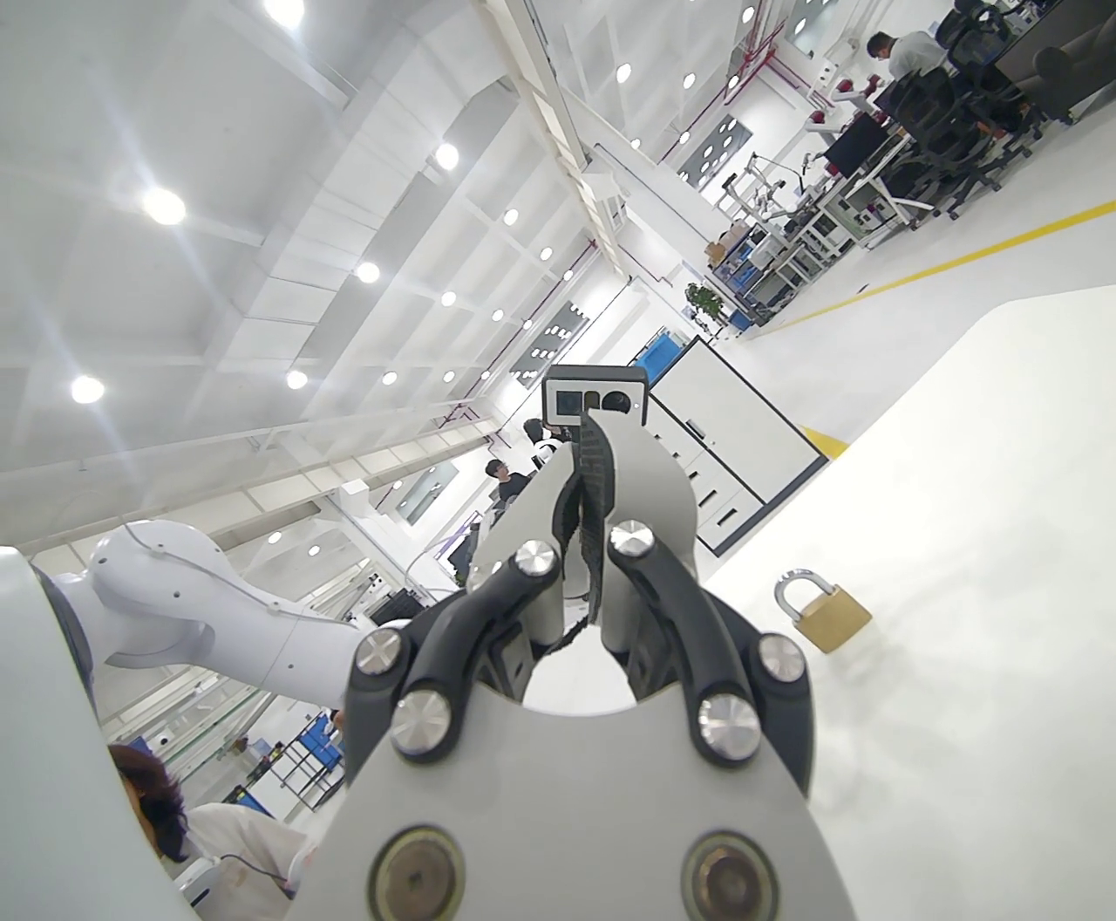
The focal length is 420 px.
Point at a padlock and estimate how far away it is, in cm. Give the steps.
Position in the image: (834, 615)
Opposite edges: (797, 628), (837, 586)
Size in the image = √((837 - 797)² + (628 - 586)²) = 58 px
Real size ≈ 4.2 cm
Depth = focal length × real size / size in the image = 420 × 4.2 / 58 = 30.4 cm
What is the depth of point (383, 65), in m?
2.675
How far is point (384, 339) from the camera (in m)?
4.534
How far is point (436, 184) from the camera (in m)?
3.655
